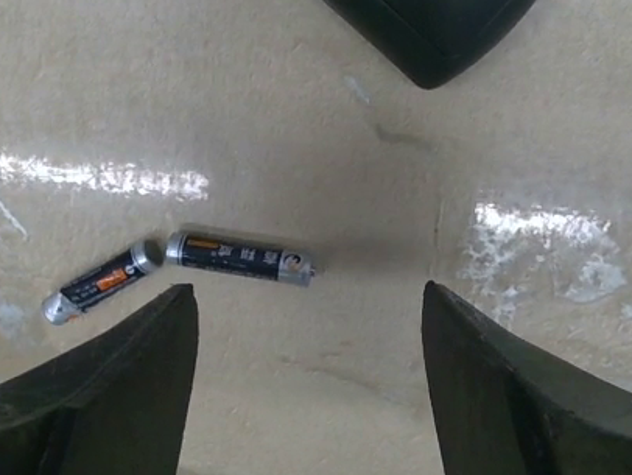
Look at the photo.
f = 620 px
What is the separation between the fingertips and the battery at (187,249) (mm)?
Close to 45mm.
